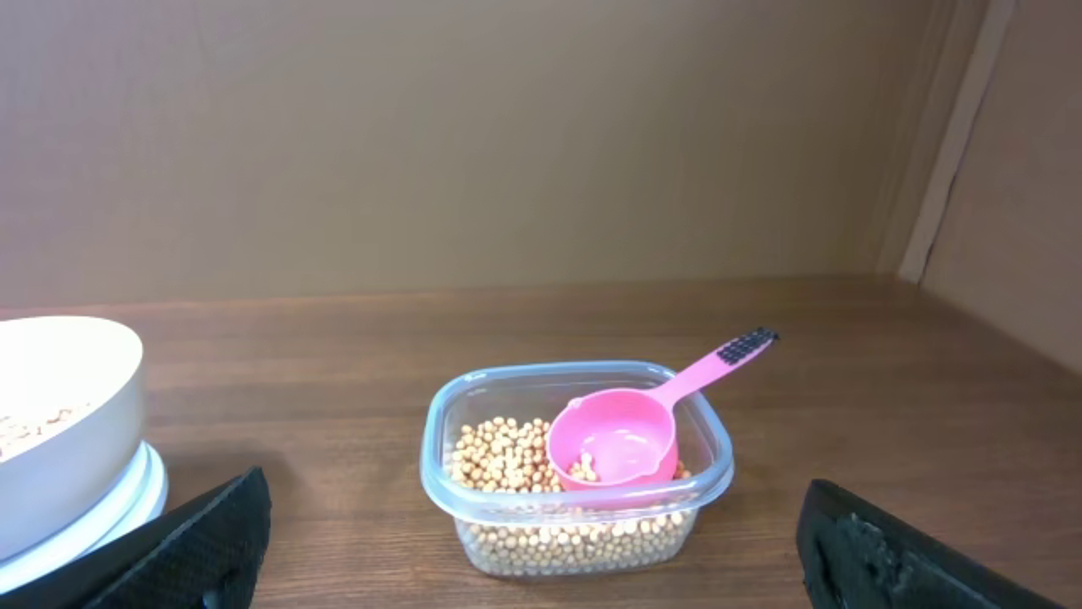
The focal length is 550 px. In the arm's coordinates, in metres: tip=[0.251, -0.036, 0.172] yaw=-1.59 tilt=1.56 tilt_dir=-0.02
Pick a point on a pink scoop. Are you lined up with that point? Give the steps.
Pink scoop: at (617, 444)
Going straight down, the gripper lands: below the picture
Gap right in the picture ≈ 0.049 m
Gap up in the picture ≈ 0.194 m
Picture right, in the arm's axes = (cos(yaw), sin(yaw)) = (cos(-1.59), sin(-1.59)) = (-0.019, -1.000)
Picture up, in the arm's axes = (-sin(yaw), cos(yaw)) = (1.000, -0.019)
Move = gap right × picture right + gap up × picture up = 0.049 × (-0.019, -1.000) + 0.194 × (1.000, -0.019) = (0.193, -0.053) m
New position = tip + move = (0.251, -0.036) + (0.193, -0.053) = (0.444, -0.089) m
Length of the move = √(0.193² + (-0.053)²) = 0.200 m
Lined up (within 0.02 m)? 0.200 ≥ 0.02, so no
